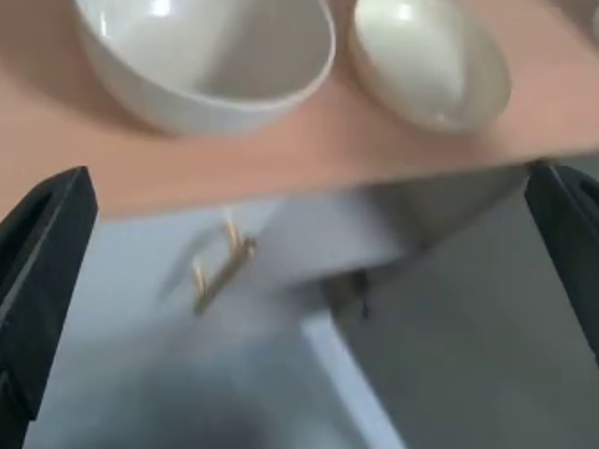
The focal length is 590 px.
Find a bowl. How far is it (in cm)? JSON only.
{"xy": [430, 67], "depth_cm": 46.3}
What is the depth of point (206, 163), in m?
0.323
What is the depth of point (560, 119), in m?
0.504
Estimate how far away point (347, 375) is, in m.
1.170
